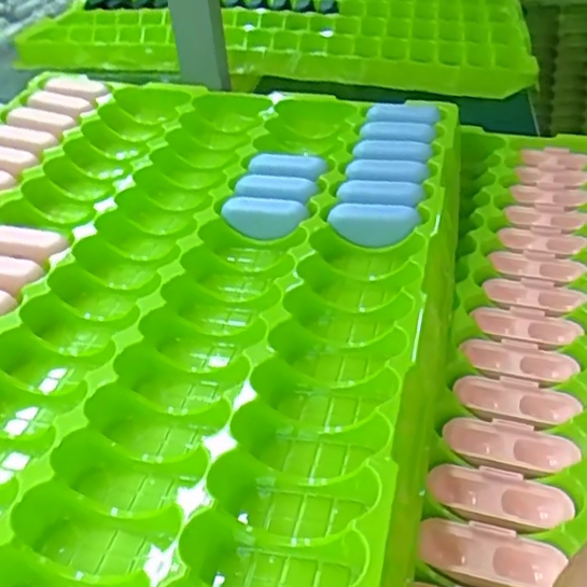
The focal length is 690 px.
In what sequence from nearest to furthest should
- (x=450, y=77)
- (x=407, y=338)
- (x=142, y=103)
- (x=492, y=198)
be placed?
1. (x=407, y=338)
2. (x=492, y=198)
3. (x=142, y=103)
4. (x=450, y=77)

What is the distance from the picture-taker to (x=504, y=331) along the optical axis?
407 millimetres

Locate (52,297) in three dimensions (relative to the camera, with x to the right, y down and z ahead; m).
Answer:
(-0.144, 0.003, 0.413)

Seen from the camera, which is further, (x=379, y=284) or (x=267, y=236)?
(x=267, y=236)

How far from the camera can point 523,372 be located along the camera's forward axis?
1.252ft

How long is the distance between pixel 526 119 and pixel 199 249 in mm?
460

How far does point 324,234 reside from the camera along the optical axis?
448mm

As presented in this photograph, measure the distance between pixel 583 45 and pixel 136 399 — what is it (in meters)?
1.530

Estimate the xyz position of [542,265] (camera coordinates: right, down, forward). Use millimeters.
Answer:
(165, -19, 452)

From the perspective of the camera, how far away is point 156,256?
18.00 inches

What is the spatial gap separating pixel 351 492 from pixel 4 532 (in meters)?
0.144

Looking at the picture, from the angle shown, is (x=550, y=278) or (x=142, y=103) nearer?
(x=550, y=278)

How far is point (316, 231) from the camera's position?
0.440 m

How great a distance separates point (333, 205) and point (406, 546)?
0.793 ft

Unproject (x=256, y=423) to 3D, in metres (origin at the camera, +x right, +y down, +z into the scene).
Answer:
(-0.018, 0.063, 0.335)

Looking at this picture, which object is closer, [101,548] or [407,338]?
[101,548]

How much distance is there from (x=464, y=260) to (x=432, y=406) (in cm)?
13.6

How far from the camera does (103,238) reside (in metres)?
0.462

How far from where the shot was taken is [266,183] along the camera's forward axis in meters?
0.487

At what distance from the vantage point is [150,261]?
45.6cm

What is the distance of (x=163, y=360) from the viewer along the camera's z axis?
37.7 centimetres

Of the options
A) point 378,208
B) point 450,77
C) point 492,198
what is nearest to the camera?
point 378,208

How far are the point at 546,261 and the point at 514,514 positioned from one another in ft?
0.658
